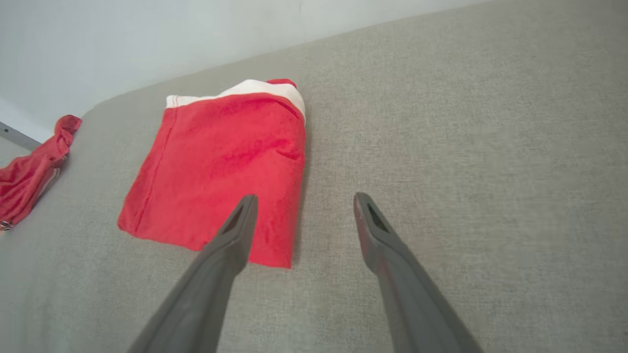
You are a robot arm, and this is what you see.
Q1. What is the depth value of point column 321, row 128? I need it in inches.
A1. 9.7 in.

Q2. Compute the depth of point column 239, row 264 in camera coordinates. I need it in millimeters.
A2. 86 mm.

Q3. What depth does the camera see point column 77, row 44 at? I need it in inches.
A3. 22.2 in.

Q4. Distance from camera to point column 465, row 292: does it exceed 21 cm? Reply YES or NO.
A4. NO.

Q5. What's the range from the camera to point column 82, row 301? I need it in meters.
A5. 0.260 m.

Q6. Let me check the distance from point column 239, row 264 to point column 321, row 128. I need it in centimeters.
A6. 18.9 cm.

